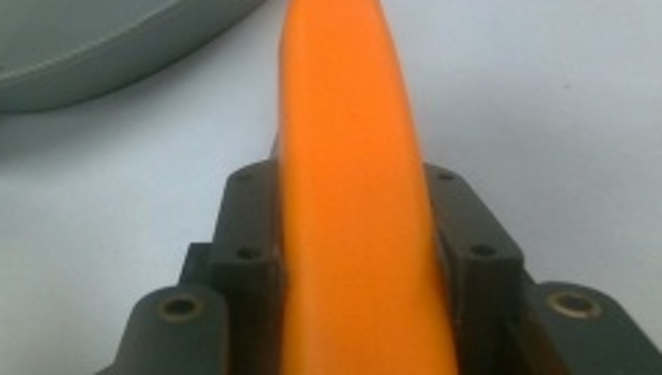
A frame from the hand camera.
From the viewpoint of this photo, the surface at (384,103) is 8.8 centimeters away.
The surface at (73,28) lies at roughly 25.8 centimeters from the camera.
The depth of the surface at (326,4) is 9.3 centimeters.
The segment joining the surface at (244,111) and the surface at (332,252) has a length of 13.1 centimeters.
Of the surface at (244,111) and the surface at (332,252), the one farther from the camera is the surface at (244,111).
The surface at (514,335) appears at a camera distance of 7.3 centimeters.
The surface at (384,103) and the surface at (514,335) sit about 3.6 centimeters from each other.
